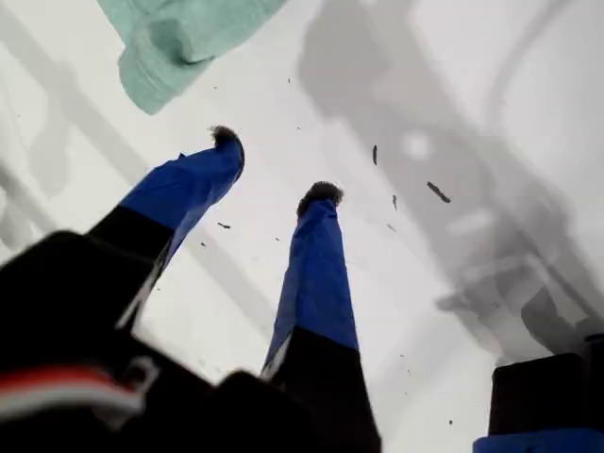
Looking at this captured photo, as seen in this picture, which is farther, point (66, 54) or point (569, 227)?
point (66, 54)

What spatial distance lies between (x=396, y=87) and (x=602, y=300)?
0.464ft

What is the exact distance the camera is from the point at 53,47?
318mm

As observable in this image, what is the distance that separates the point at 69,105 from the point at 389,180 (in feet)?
0.796

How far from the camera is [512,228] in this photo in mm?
227

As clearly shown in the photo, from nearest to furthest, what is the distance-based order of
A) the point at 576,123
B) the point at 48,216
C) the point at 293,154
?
1. the point at 576,123
2. the point at 293,154
3. the point at 48,216

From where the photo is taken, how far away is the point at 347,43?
0.222 meters

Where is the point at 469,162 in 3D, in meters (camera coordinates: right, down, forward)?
(0.081, -0.030, 0.221)

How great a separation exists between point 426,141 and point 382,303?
10.8 cm

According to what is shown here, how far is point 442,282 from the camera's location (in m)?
0.259

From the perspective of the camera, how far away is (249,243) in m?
0.316

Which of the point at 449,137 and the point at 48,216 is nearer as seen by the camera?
the point at 449,137

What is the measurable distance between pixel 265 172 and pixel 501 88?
5.40 inches

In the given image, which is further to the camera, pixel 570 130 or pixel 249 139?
pixel 249 139

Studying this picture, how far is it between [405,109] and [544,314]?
0.128 metres

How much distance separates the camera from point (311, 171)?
0.266 m

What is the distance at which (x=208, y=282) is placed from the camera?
1.174 feet

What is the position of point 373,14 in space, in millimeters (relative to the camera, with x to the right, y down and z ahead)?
(33, -96, 210)

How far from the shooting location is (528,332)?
249mm

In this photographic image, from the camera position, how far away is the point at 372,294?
0.287m

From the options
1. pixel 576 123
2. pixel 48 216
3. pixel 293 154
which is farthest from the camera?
pixel 48 216

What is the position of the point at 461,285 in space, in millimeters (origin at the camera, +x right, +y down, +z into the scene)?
(89, 32, 255)

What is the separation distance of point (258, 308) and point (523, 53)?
0.774 ft
